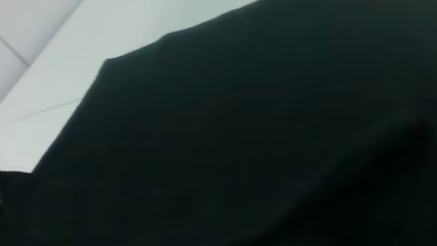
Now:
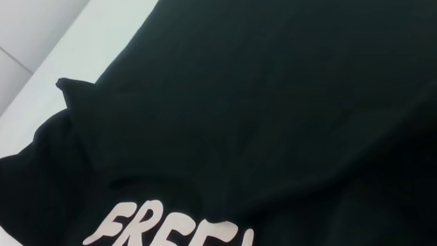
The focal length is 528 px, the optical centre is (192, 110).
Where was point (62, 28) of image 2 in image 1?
out of view
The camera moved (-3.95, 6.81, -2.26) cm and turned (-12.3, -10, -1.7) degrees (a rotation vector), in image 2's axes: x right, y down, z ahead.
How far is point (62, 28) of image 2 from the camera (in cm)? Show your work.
Same point in image 1: out of view, so can't triangulate
Depth by eye ≈ 101.0 cm
